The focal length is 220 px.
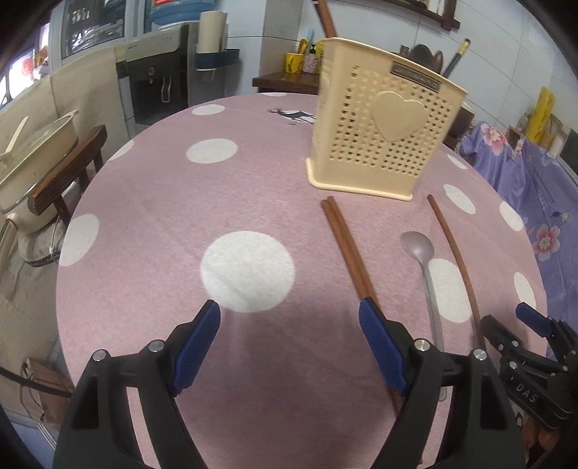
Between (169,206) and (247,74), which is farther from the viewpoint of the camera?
(247,74)

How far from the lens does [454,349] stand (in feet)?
0.425

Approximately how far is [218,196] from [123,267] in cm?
11.4

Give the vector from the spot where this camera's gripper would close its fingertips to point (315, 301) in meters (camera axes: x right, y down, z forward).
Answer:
(0.018, 0.006, 0.020)

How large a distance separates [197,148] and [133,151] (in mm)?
115

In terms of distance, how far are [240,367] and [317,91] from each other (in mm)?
820

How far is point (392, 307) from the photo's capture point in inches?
5.98

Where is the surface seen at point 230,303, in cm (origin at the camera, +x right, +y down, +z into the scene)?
(-4.0, 4.1, 14.3)

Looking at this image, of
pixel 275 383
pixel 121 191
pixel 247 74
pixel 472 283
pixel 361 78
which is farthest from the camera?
pixel 247 74

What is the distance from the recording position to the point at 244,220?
191 millimetres

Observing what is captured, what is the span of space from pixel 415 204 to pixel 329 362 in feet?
0.708

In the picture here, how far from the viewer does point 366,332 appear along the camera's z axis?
0.335ft

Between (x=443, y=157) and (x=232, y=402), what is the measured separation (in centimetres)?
54.7

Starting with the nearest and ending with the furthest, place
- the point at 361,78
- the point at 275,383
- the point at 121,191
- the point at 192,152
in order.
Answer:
the point at 275,383
the point at 361,78
the point at 121,191
the point at 192,152

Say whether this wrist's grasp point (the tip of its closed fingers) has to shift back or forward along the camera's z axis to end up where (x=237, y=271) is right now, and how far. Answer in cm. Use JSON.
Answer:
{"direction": "forward", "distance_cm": 2.8}

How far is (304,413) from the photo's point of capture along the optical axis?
0.102m

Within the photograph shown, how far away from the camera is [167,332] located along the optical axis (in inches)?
4.81

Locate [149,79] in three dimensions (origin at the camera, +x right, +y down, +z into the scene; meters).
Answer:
(-0.538, -0.626, 0.546)

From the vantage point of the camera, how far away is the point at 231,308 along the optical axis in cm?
14.0

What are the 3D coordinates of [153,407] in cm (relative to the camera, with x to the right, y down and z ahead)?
(-3.9, 4.7, 4.0)

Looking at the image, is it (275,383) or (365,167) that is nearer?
(275,383)

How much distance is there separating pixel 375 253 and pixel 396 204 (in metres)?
0.088

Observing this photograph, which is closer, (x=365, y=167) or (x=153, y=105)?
(x=365, y=167)

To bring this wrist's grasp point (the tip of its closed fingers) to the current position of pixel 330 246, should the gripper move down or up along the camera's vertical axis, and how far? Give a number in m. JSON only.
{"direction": "up", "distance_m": 0.031}

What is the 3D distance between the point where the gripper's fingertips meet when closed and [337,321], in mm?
40

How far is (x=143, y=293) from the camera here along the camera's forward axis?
0.136 m

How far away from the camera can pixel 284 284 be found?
157mm
